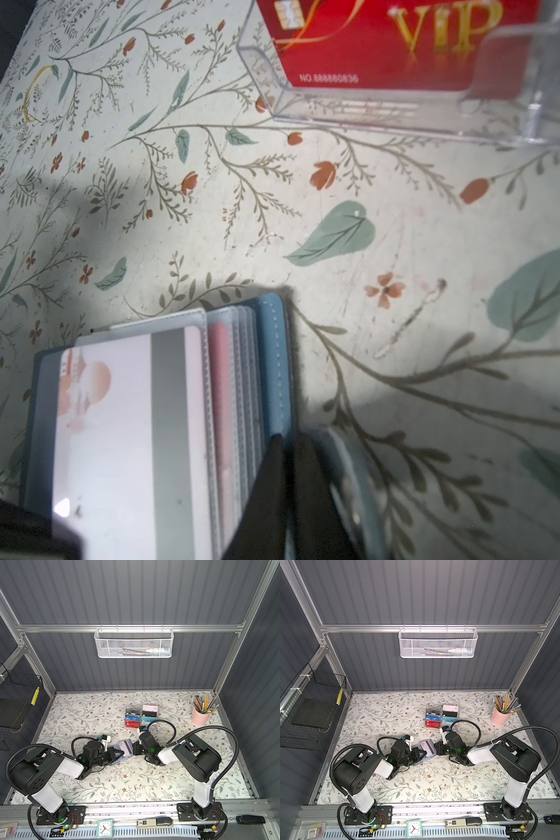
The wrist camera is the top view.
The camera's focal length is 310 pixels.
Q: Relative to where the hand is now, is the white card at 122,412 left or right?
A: left
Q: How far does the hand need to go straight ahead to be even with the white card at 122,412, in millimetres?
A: 13 millimetres
